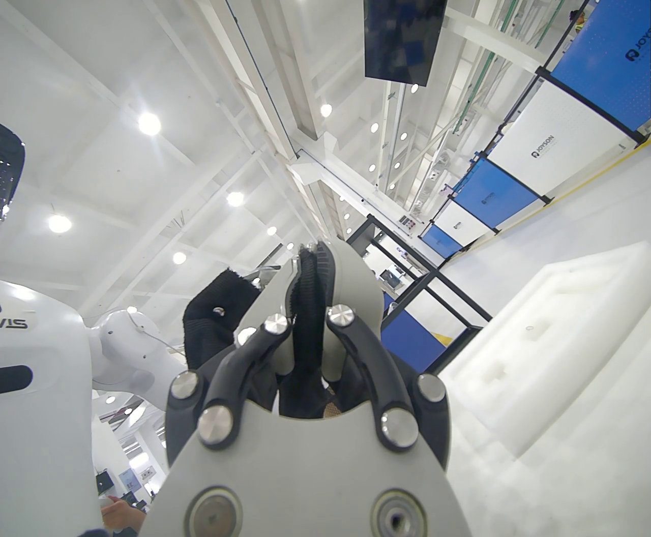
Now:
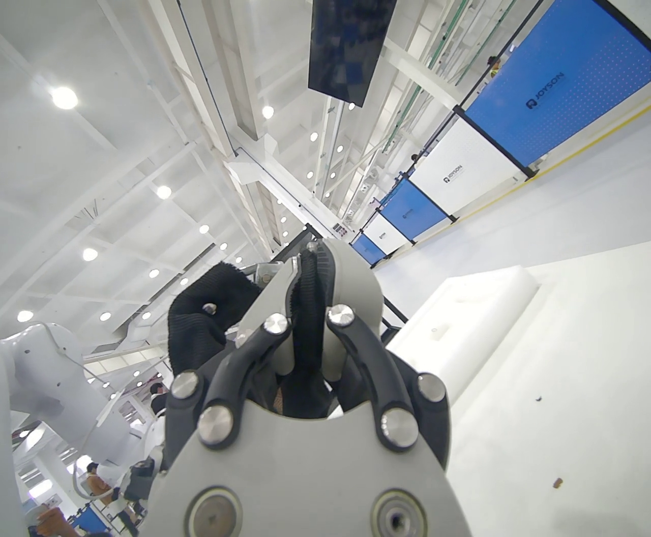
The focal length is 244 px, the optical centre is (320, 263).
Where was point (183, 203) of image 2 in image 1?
[253, 208]
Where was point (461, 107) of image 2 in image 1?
[545, 68]
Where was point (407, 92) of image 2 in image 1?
[477, 63]
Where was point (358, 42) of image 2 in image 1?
[417, 20]
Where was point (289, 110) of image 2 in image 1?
[347, 104]
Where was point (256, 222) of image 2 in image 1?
[320, 221]
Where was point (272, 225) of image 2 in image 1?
[335, 223]
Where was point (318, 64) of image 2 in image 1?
[374, 51]
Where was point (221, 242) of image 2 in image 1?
[288, 242]
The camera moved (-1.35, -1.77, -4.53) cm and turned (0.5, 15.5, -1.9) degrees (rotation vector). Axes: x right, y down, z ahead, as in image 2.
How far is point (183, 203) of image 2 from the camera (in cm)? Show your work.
Match in image 1: (253, 208)
Lens distortion: small
Corrected for the turn = (253, 208) rotated by (-0.5, -15.5, 1.9) degrees = (177, 200)
Parallax in x = 177 - 183 = -6 px, too small to triangulate
Estimated depth ≈ 362.7 cm
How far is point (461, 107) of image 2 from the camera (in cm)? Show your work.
Match in image 1: (545, 68)
Lens distortion: too large to triangulate
Estimated depth ≈ 275.9 cm
